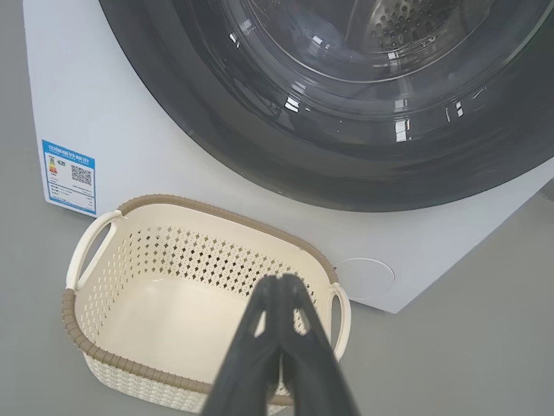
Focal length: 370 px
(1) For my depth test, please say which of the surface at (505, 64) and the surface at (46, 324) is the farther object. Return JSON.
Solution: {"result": "surface at (46, 324)"}
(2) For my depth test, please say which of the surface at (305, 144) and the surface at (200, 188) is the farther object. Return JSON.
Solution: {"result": "surface at (200, 188)"}
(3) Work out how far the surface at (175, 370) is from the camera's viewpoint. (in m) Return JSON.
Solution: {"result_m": 0.463}
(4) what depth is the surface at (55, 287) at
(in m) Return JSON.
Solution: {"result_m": 0.479}
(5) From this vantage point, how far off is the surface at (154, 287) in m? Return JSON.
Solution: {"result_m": 0.528}
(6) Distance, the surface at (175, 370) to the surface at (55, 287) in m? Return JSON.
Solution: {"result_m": 0.186}
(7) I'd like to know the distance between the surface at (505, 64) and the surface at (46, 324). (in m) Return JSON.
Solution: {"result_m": 0.559}
